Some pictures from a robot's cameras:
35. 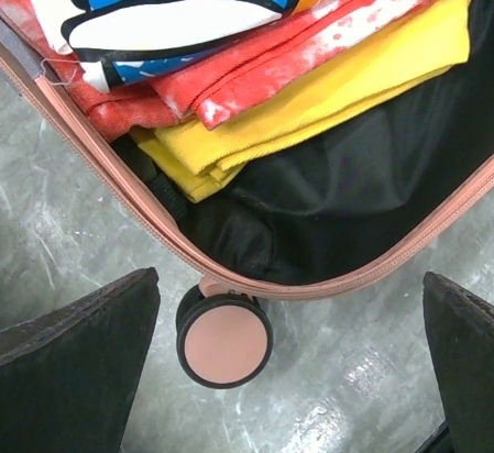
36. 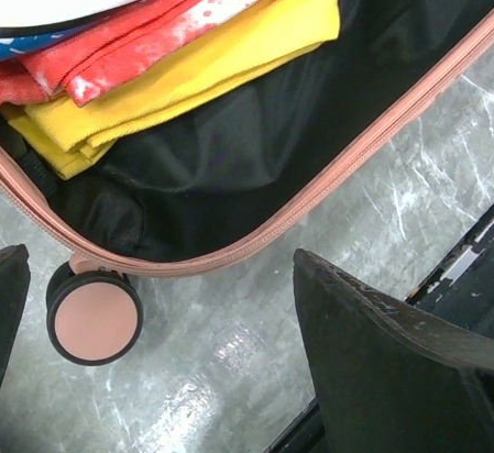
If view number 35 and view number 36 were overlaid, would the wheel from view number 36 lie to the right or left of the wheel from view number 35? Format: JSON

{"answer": "left"}

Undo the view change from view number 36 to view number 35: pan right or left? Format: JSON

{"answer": "right"}

